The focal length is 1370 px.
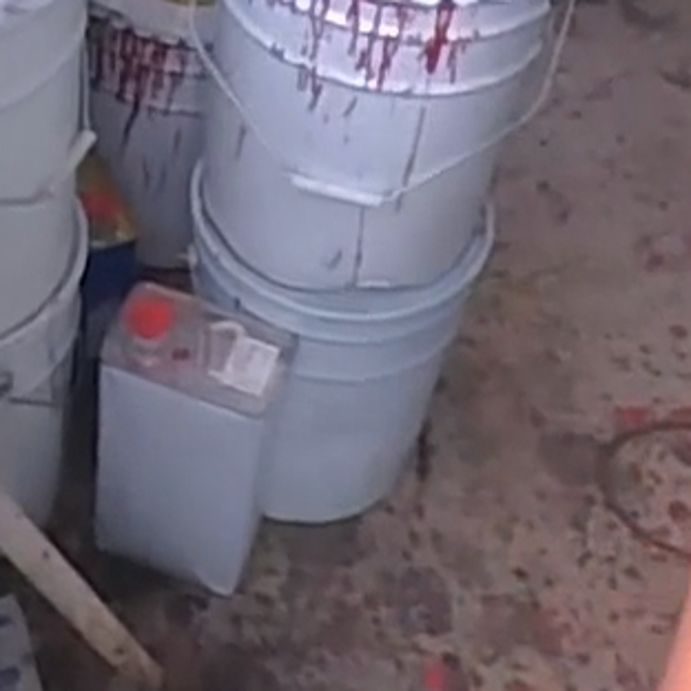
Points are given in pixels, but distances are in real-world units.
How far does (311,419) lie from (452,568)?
254mm

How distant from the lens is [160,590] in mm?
1449

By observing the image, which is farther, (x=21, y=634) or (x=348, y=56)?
(x=21, y=634)

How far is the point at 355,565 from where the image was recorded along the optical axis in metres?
1.50

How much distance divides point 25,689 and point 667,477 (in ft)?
2.44

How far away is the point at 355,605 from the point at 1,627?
14.18 inches

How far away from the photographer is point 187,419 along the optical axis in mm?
1252

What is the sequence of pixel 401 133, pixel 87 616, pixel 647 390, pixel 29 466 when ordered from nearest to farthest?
pixel 87 616 < pixel 401 133 < pixel 29 466 < pixel 647 390

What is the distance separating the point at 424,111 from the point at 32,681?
68.6 centimetres

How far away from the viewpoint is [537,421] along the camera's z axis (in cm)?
164.6

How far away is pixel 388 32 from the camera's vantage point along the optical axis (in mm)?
997

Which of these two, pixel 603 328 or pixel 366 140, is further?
pixel 603 328

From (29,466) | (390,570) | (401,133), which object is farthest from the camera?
(390,570)

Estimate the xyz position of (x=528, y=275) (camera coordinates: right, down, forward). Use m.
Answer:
(0.234, -0.091, 1.791)

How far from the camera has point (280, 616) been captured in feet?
4.69

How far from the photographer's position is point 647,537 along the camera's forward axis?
5.114ft

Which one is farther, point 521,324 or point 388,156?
point 521,324

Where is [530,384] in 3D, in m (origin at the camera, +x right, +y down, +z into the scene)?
(0.220, 0.044, 1.681)

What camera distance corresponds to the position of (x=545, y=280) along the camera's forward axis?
70.37 inches

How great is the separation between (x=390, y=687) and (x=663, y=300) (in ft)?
2.13

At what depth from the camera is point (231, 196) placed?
3.953ft

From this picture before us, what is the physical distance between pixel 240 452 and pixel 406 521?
333mm

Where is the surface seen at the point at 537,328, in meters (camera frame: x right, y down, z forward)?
(0.237, -0.023, 1.737)
